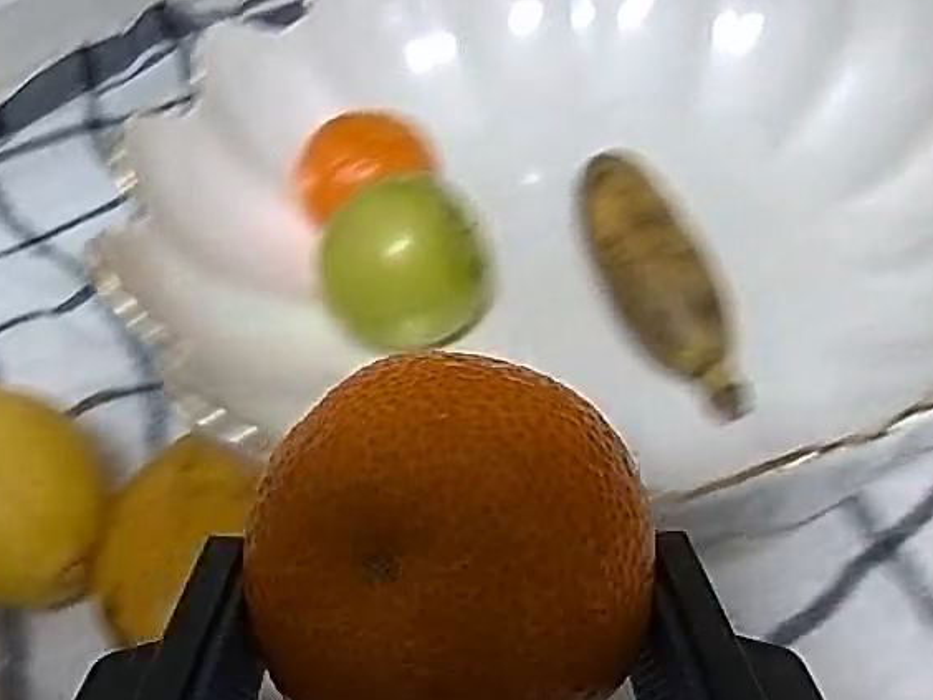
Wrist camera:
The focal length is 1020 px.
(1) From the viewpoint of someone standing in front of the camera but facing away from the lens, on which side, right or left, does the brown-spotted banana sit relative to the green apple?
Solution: Right.
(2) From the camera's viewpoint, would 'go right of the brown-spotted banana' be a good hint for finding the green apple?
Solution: No.
